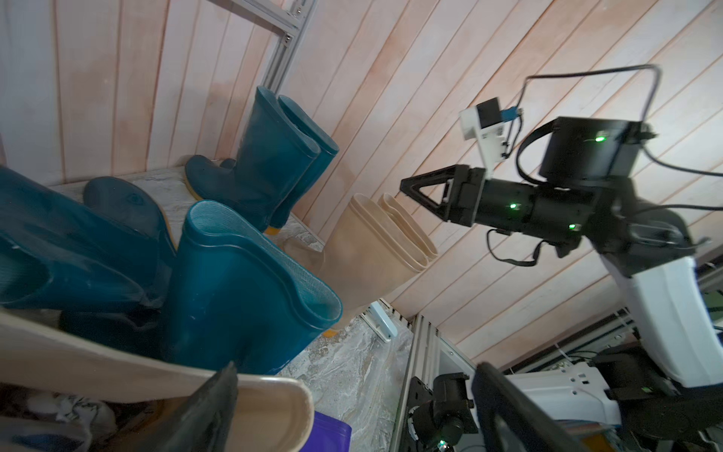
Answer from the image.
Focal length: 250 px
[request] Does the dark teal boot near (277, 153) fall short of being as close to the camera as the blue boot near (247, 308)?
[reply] yes
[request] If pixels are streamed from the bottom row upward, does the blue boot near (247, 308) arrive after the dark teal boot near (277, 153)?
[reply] no
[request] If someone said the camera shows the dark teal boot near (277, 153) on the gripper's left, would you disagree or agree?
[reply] agree
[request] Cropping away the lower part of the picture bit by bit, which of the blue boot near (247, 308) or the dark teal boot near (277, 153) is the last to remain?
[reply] the dark teal boot
